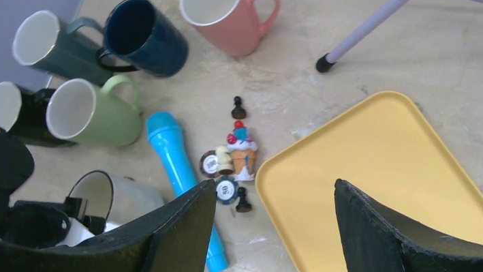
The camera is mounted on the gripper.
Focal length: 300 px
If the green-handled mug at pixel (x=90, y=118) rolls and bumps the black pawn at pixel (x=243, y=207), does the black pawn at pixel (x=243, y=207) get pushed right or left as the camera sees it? Right.
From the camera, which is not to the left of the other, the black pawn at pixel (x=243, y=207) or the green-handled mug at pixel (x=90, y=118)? The black pawn.
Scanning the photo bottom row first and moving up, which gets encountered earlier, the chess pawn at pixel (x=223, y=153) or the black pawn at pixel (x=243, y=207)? The black pawn.
